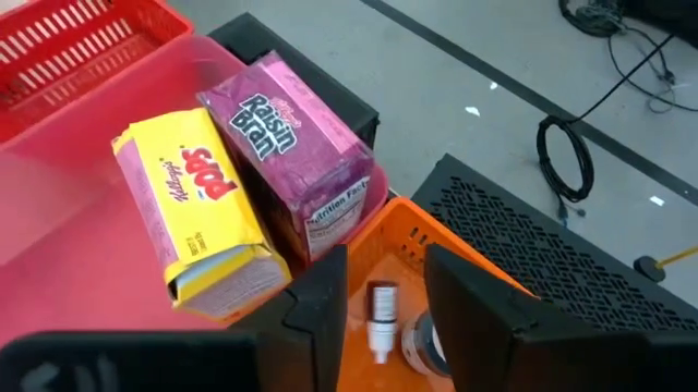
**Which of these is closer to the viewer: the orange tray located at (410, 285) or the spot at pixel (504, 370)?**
The spot at pixel (504, 370) sits closer.

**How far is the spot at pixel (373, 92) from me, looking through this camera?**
Approximately 55.8 inches.

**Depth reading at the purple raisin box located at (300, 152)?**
5.4 inches or so.

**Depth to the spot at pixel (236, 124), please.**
Around 5.6 inches.

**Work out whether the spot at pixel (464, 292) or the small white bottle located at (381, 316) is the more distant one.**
It's the small white bottle located at (381, 316).

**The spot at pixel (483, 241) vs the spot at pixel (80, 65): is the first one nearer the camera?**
no

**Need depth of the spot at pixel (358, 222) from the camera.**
The depth is 7.7 inches.

